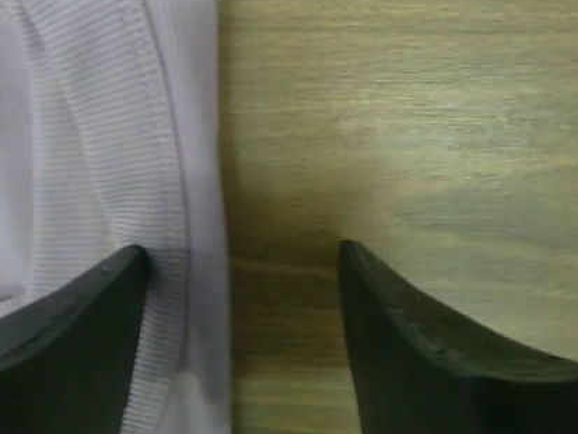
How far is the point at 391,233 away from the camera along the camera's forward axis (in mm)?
156

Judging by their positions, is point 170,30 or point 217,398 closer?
point 170,30

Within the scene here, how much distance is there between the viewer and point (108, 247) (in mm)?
148

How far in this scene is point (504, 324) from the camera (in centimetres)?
16.1

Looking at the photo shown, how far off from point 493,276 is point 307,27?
8.6cm

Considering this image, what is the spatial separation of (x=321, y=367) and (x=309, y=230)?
0.132 ft

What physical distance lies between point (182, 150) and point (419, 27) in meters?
0.071

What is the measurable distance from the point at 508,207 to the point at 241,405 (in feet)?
0.310

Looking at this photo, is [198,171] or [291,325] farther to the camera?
[291,325]

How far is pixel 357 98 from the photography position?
0.150m

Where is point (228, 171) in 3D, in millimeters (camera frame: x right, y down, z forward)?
(-17, -13, 152)

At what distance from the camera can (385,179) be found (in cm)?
15.4

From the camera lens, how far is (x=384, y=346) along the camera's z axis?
0.323 feet

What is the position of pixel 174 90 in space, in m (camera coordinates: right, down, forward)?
(-0.027, -0.029, 0.126)

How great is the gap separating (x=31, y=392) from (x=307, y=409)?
0.338ft

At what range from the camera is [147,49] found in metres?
0.121

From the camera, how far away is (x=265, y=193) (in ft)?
0.504

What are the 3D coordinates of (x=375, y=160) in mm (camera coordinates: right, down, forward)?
(24, -16, 153)

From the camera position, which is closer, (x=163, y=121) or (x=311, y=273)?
(x=163, y=121)

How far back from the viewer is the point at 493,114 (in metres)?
0.151
